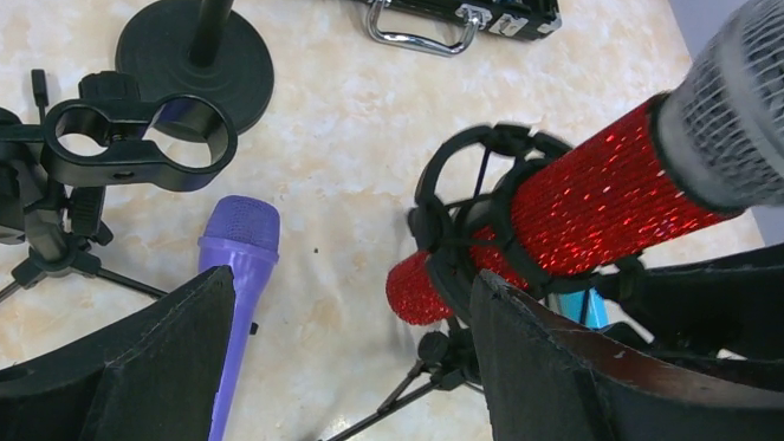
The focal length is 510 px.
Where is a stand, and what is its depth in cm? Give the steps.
Location: (190, 50)
Endpoints: (118, 43), (255, 30)
Span in the image = sqrt((255 - 118)^2 + (43 - 30)^2) = 138 px
True span ≈ 9.7 cm
Depth = focal length * true span / span in the image = 510 * 9.7 / 138 = 35.8 cm
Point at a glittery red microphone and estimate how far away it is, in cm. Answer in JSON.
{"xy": [720, 150], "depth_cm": 11.2}
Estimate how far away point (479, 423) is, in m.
0.389
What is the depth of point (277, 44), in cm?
40.5
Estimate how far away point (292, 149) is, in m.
0.387
